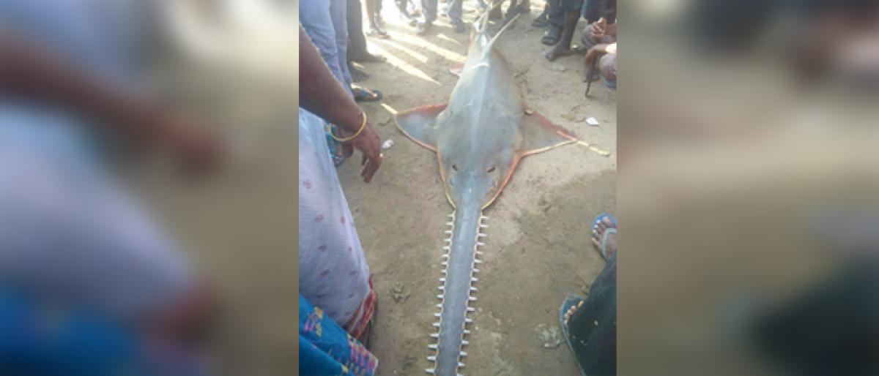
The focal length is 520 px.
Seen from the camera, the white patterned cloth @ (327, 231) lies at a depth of 1.624 metres.
